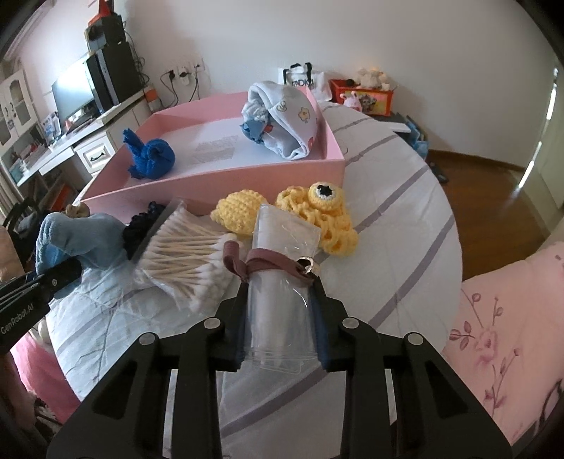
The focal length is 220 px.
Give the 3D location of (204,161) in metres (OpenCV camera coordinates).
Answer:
(-0.092, -0.081, 0.249)

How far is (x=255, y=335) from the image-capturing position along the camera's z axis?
83 mm

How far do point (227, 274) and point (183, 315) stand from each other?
45mm

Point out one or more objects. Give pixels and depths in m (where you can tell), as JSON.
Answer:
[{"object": "yellow crochet toy", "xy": [317, 212], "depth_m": 0.137}, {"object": "rolled clear plastic pouch", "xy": [282, 279]}, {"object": "pale printed garment", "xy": [285, 120], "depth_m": 0.187}]

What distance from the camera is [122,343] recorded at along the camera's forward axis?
115 mm

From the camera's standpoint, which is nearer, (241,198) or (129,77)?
(241,198)

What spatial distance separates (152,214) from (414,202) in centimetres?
23.7

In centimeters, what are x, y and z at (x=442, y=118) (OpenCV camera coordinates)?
(121.4, -80.7, 112.0)

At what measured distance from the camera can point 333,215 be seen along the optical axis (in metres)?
0.14

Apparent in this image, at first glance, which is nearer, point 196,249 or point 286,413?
point 286,413

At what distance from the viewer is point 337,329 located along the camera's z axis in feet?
0.25

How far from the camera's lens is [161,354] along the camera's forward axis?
0.200ft

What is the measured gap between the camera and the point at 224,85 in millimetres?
1056

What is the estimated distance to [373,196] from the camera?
7.37 inches

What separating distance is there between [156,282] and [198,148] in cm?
21.2

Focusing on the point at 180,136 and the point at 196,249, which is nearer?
the point at 196,249

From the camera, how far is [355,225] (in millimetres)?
168

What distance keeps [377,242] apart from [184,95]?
4.599 ft
